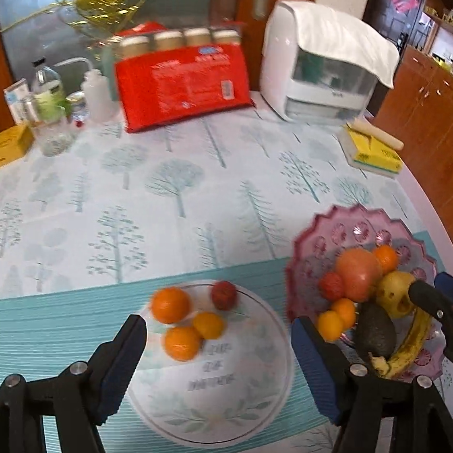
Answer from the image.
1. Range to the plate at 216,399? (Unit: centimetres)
Roughly 25 cm from the viewpoint.
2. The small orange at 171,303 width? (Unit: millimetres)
Close to 43 mm.
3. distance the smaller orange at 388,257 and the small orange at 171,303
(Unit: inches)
Just about 11 in.
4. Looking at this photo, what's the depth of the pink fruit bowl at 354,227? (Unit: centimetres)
It's 31 cm away.
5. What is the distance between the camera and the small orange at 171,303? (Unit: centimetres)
Its depth is about 26 cm.
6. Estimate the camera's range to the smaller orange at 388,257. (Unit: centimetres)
About 28 cm.
